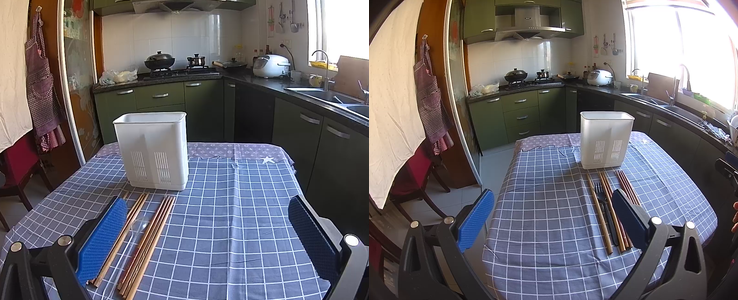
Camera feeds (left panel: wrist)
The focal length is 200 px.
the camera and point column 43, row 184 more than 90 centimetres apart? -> yes
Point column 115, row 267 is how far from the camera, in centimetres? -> Point column 115, row 267 sits about 26 centimetres away.
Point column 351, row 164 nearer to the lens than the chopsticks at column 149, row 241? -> no
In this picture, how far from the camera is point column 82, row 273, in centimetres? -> I'd say 6 centimetres.
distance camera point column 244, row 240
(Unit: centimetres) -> Approximately 29 centimetres.
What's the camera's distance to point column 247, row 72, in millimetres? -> Roughly 1936 millimetres.
